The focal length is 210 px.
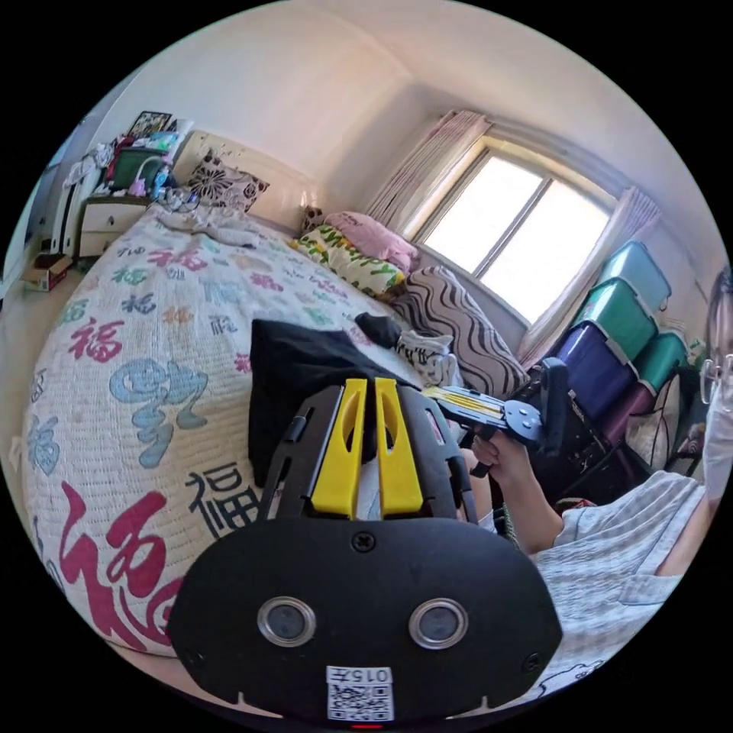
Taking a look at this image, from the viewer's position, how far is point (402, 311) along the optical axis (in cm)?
141.8

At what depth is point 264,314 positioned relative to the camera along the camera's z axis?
470mm

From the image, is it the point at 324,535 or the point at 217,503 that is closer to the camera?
the point at 324,535

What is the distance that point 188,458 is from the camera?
0.575ft

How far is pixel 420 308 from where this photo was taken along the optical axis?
123.1cm

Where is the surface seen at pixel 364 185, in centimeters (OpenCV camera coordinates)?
(-5.2, -202.8, 179.0)

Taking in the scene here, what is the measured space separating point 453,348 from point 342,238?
1.162 metres

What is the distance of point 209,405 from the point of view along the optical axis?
241 mm

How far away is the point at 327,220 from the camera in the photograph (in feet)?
5.067

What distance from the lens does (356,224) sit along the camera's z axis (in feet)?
4.641

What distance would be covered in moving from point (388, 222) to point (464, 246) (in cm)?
74.3

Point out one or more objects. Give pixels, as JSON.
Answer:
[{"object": "black t-shirt", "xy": [294, 374]}, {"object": "bed", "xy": [137, 336]}]

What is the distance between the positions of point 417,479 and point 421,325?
1.366m

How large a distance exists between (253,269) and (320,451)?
79.2cm

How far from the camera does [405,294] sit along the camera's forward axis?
1445mm

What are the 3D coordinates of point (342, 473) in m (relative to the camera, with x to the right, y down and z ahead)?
(-0.009, 0.035, 0.070)

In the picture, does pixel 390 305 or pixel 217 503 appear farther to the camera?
pixel 390 305

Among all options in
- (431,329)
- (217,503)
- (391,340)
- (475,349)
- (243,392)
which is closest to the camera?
(217,503)
